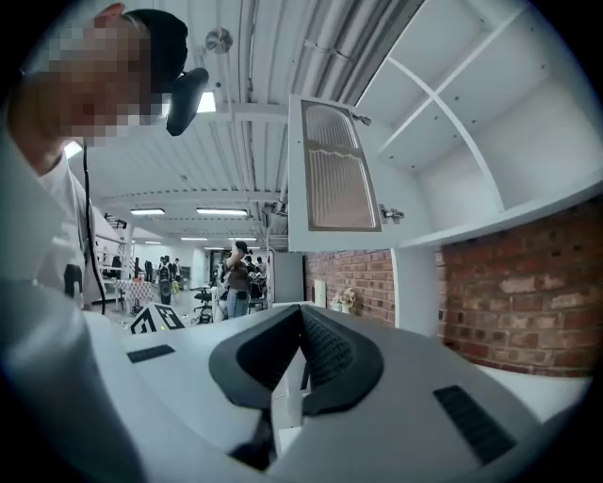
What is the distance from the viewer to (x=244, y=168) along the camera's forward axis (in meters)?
2.243

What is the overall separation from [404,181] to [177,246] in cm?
585.9

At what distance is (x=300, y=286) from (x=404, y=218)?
215.5 centimetres

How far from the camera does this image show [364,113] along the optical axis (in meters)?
0.497

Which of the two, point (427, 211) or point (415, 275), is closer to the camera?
point (415, 275)

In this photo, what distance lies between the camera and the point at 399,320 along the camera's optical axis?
12.84 inches

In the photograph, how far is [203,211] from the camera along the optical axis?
290.1 cm

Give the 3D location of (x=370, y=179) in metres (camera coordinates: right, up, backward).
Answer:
(0.215, 0.182, -0.407)

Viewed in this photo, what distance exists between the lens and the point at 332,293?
4.672 ft

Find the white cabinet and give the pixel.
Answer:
[471,124]

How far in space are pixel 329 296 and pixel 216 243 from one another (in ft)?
13.865

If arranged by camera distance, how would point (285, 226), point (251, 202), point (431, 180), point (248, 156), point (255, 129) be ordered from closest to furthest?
1. point (431, 180)
2. point (255, 129)
3. point (248, 156)
4. point (251, 202)
5. point (285, 226)

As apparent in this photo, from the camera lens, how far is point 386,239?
36.9cm

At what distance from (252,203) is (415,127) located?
11.643 feet

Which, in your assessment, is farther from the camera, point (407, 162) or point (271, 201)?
point (271, 201)

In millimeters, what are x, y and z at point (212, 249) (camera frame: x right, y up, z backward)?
(-2972, -400, -4255)

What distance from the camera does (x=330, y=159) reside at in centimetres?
39.2

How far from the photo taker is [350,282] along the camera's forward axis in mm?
1122
